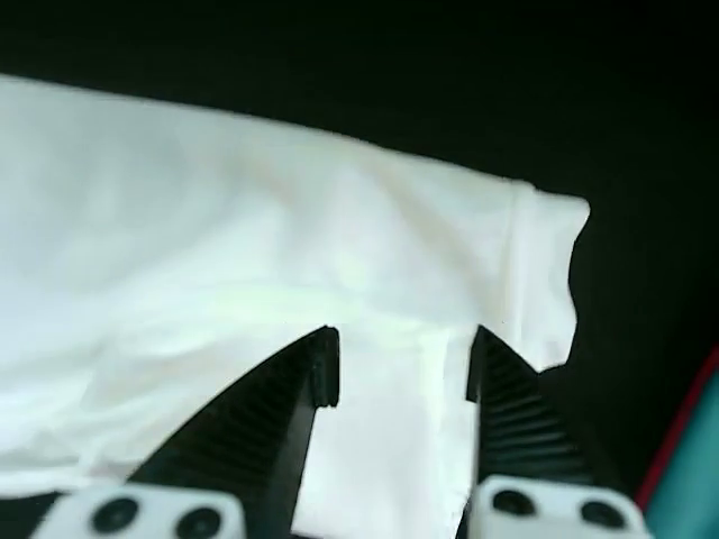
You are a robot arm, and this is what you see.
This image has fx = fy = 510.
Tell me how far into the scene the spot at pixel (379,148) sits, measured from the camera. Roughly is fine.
19 cm
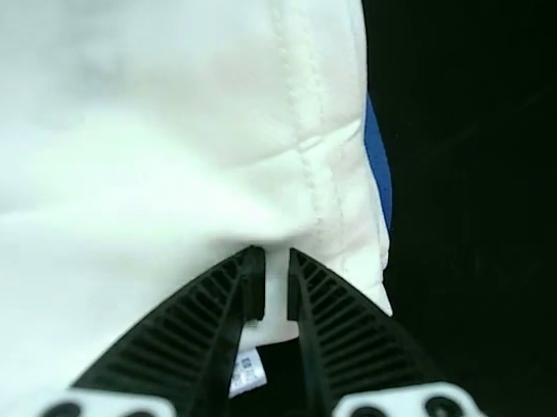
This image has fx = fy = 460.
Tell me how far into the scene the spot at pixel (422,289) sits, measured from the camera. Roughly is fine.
20 cm
